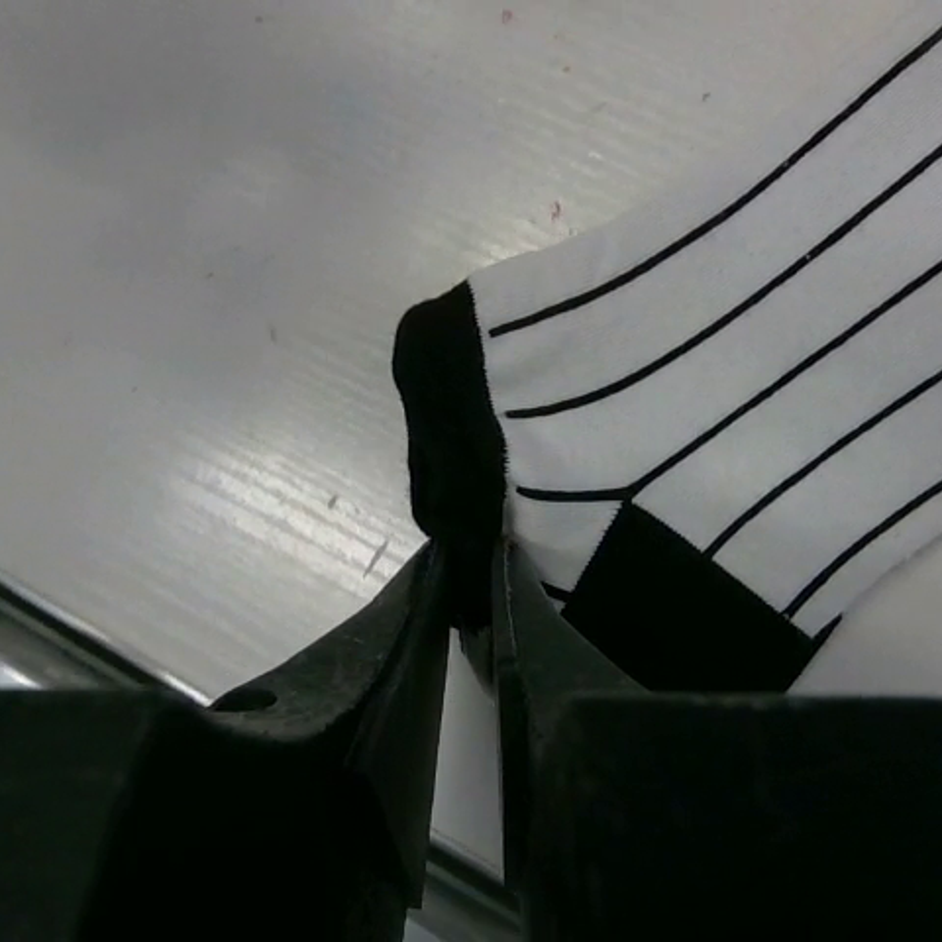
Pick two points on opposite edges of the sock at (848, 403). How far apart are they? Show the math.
True size ≈ 8.0 cm
Endpoints: (714, 176), (929, 541)
Apparent size = √((929 - 714)² + (541 - 176)²) = 424 px
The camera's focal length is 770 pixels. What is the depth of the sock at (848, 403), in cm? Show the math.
Depth = focal length × true size / apparent size = 770 × 8.0 / 424 = 14.5 cm
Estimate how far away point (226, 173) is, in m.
0.169
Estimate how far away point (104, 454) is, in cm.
17.2
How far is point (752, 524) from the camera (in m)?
0.143
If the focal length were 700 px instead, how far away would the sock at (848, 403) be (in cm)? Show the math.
Depth = focal length × true size / apparent size = 700 × 8.0 / 424 = 13.2 cm
